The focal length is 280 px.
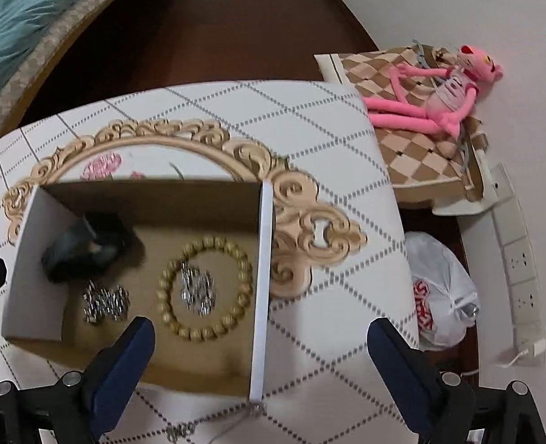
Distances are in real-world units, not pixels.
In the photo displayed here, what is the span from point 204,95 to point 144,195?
0.539ft

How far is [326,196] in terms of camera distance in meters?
0.234

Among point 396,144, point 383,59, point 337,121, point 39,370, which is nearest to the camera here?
point 39,370

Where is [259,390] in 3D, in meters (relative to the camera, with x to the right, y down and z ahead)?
(-0.005, 0.078, 0.112)

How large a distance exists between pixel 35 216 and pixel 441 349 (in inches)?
30.72

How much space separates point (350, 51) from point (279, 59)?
35.5cm

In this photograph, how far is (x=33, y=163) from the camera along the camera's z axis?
0.796 feet

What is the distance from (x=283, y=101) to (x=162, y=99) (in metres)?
0.136

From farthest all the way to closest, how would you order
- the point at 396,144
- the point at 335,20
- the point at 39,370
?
the point at 335,20
the point at 396,144
the point at 39,370

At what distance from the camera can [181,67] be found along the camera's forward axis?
0.956 metres

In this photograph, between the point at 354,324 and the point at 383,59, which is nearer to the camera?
the point at 354,324

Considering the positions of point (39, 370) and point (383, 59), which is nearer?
point (39, 370)

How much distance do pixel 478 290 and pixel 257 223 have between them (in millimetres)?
643

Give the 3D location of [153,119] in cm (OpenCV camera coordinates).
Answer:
(-12.7, -11.3, 26.5)

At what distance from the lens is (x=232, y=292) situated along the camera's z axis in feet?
0.645

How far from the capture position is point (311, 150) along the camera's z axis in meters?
0.253

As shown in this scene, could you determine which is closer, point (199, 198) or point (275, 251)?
point (199, 198)

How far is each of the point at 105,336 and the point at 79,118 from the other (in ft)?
0.876

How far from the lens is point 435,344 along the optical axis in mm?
486

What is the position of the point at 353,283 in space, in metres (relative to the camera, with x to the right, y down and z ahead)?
(0.063, 0.047, 0.205)

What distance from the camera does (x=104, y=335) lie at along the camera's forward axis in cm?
17.7

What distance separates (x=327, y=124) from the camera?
268mm

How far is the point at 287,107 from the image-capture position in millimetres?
275
